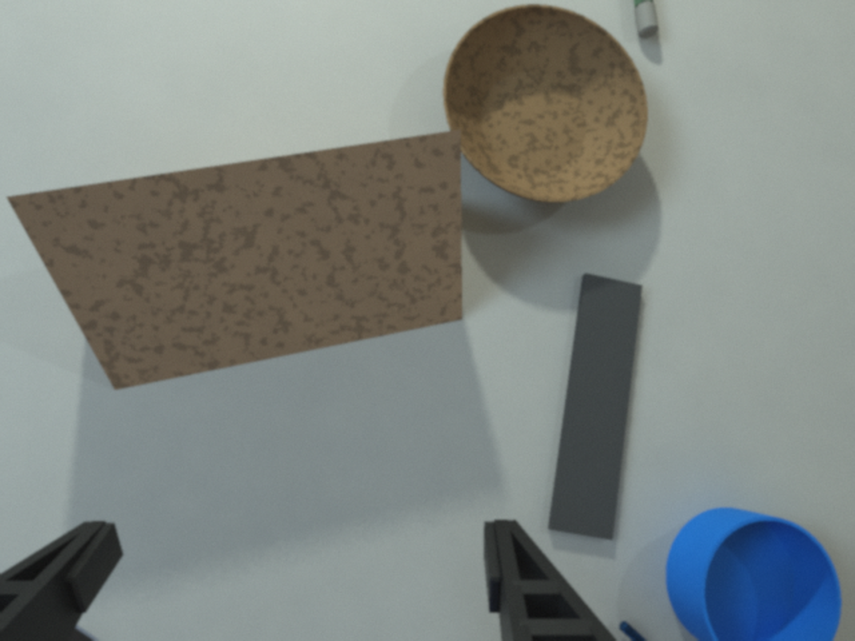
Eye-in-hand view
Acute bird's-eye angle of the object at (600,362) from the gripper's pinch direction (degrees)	79°
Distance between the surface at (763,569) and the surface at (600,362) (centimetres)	11 centimetres
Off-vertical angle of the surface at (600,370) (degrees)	90°
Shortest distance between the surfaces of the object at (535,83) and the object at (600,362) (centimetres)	3 centimetres
